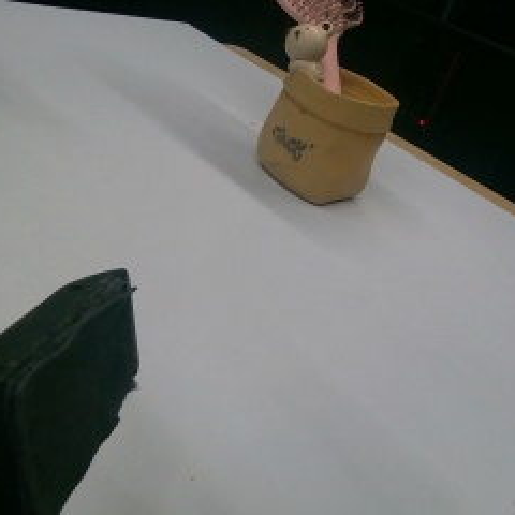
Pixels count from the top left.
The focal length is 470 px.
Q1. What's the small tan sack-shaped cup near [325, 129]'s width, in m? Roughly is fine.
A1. The small tan sack-shaped cup near [325, 129] is roughly 0.07 metres across.

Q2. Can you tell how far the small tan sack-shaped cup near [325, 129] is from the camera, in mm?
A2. The distance from the camera to the small tan sack-shaped cup near [325, 129] is 296 millimetres.

